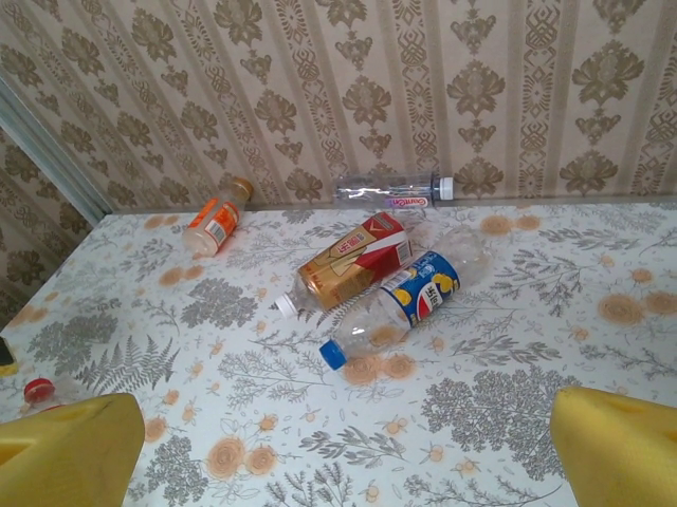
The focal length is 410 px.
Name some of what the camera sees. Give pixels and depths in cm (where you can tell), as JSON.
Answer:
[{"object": "blue-label bottle", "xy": [422, 290], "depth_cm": 45.2}, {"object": "orange-label bottle", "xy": [215, 224], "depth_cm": 64.5}, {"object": "clear white-capped bottle", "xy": [390, 193]}, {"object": "gold-and-red-label bottle", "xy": [354, 259], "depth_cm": 50.0}]

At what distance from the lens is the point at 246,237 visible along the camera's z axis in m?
0.684

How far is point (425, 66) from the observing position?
19.97 inches

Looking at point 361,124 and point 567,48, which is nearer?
point 567,48

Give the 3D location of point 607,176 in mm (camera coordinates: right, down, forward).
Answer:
(359, -103, 551)

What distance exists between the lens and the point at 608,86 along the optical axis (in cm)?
46.9

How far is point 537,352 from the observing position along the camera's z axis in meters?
0.426

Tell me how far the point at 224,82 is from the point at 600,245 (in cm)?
54.9

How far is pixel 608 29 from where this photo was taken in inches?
16.90

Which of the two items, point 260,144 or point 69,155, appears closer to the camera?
point 260,144

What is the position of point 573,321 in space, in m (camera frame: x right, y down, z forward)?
(0.249, 0.073, 0.439)

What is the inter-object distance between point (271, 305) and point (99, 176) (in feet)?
1.738

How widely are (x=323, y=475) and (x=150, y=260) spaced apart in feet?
1.591

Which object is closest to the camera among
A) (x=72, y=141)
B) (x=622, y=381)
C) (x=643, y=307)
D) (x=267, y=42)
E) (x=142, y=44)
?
(x=622, y=381)

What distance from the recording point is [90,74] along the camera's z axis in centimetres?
65.0

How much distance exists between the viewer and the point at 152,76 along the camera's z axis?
24.51 inches

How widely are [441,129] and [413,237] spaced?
0.153 metres

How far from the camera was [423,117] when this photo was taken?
1.830 ft
